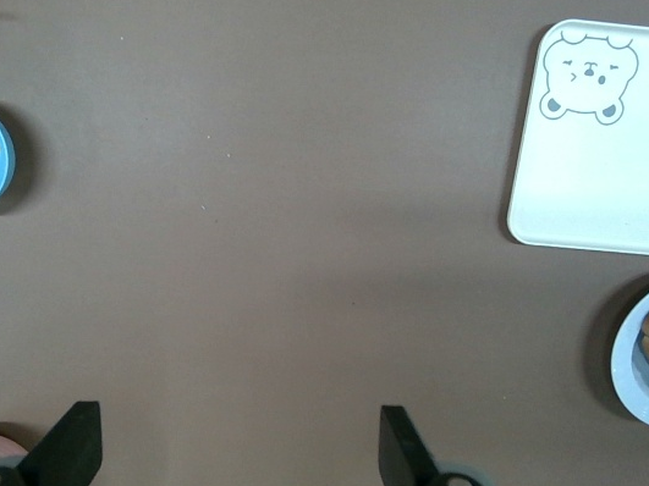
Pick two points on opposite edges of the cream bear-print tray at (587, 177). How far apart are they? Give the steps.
True span ≈ 27.2 cm
Edge pixels: (581, 248), (601, 22)
Apparent span = √((601 − 581)² + (248 − 22)²) = 227 px
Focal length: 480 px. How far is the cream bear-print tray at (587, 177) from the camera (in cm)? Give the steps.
Distance from the camera = focal length × true span ÷ apparent span = 480 × 27.2 ÷ 227 = 57.5 cm
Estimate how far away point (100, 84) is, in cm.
55.6
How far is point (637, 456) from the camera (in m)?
0.67
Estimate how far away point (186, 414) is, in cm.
63.6
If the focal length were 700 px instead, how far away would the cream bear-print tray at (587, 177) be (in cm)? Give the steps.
Distance from the camera = focal length × true span ÷ apparent span = 700 × 27.2 ÷ 227 = 83.9 cm
